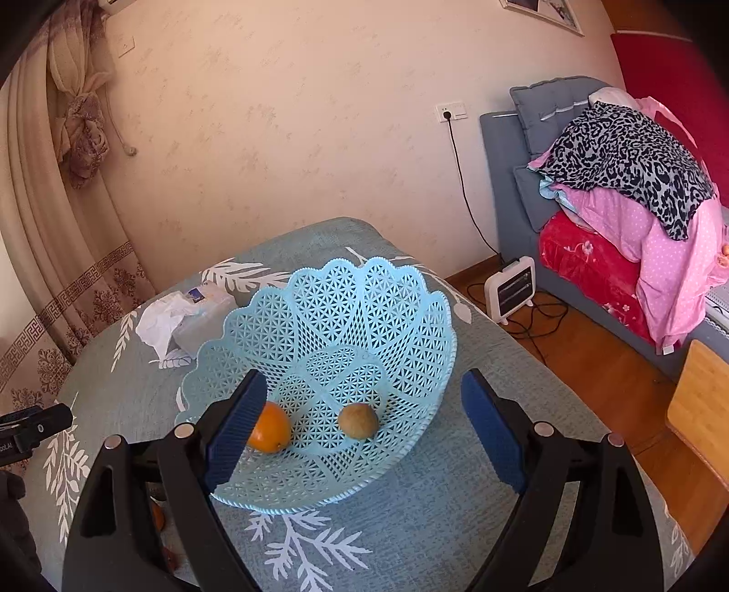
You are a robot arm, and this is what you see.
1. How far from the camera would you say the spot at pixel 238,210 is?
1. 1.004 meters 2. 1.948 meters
1. 1.004 meters
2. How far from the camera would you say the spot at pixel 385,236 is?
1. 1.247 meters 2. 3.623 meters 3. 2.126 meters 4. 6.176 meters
1. 1.247 meters
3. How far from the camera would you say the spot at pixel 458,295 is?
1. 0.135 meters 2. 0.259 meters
2. 0.259 meters
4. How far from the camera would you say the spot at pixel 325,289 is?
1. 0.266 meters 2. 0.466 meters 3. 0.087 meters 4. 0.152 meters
1. 0.266 meters
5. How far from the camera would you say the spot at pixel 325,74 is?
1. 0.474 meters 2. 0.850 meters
2. 0.850 meters
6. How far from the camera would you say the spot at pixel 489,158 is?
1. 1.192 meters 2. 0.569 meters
1. 1.192 meters
